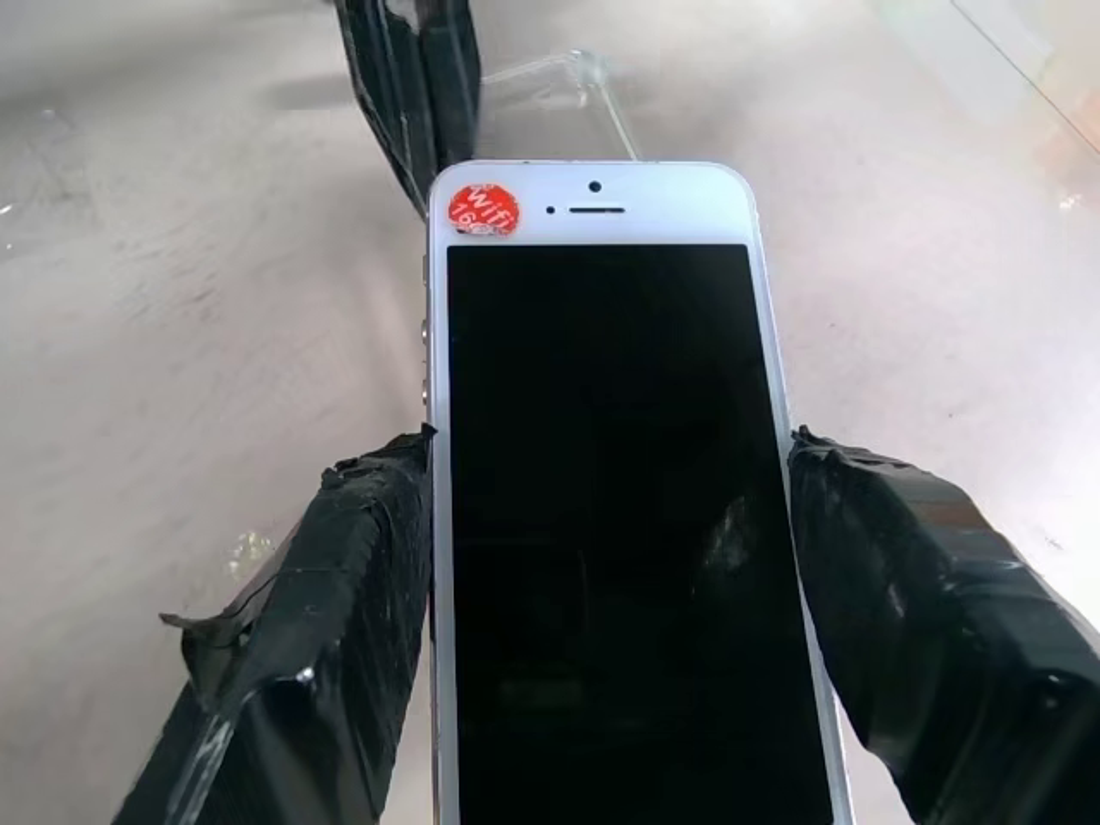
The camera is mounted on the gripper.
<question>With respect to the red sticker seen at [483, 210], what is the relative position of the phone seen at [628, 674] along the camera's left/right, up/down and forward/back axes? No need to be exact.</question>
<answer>Right 0.02 m; down 0.07 m; back 0.03 m</answer>
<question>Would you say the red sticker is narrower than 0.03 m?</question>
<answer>Yes</answer>
